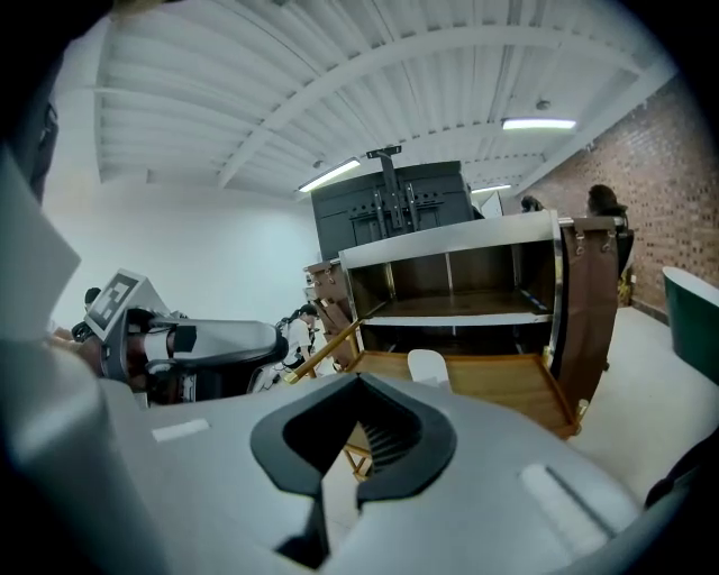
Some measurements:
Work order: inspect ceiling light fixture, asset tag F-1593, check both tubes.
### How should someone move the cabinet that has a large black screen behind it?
Move it slowly, keeping it level and clear of the screen and the people nearby.

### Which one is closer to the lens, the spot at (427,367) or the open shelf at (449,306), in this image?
the spot at (427,367)

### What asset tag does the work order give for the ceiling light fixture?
F-1593

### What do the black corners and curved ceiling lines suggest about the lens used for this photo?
They suggest a very wide-angle, fisheye-style lens.

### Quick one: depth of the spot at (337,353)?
93.3 cm

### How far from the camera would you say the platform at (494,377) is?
37.7 cm

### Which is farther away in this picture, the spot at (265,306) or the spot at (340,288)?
the spot at (265,306)

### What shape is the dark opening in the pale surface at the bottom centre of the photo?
It is an angular, roughly diamond-like ring with a gap at the bottom.

